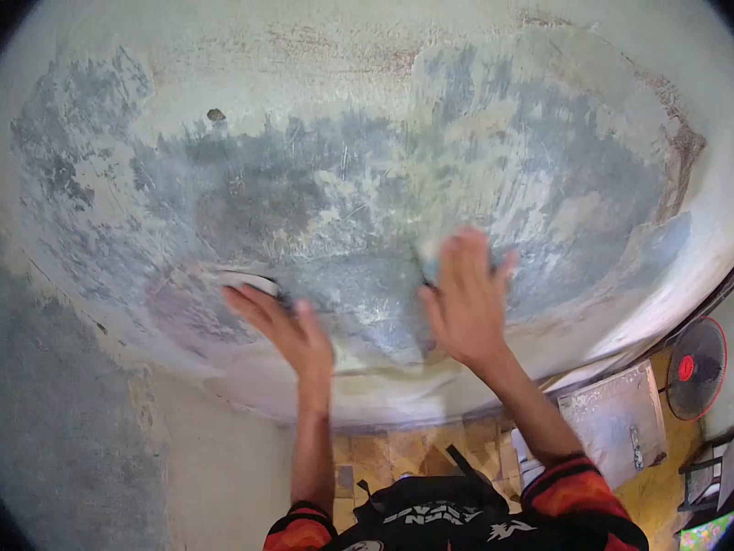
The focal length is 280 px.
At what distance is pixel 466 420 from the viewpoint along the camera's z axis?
4.373ft

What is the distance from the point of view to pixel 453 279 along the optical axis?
0.960ft

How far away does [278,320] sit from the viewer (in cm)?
33.8

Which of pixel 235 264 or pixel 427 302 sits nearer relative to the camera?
pixel 235 264

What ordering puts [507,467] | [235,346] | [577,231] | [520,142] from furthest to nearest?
[507,467], [235,346], [577,231], [520,142]

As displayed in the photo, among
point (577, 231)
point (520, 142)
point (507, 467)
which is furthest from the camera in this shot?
point (507, 467)

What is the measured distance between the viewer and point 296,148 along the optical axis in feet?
0.623

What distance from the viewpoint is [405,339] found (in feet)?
1.549

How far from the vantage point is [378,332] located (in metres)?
0.445

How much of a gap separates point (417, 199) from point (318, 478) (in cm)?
40.6

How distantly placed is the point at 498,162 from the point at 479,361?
0.749 feet

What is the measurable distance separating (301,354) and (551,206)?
13.35 inches

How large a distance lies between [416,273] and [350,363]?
305mm

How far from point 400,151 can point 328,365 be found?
274 mm

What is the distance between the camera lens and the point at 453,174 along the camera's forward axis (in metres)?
0.213

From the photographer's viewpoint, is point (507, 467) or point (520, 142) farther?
point (507, 467)

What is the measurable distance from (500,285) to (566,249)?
10.9cm

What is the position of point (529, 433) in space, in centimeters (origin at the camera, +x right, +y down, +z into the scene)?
(22.4, 21.9, 29.9)

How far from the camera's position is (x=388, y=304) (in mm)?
376

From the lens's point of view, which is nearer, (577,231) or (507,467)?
(577,231)

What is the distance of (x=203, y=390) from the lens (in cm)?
76.7

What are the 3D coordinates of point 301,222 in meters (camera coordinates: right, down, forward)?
(-0.060, -0.048, 0.251)

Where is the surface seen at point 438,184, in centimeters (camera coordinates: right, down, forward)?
(5.9, -7.6, 22.1)
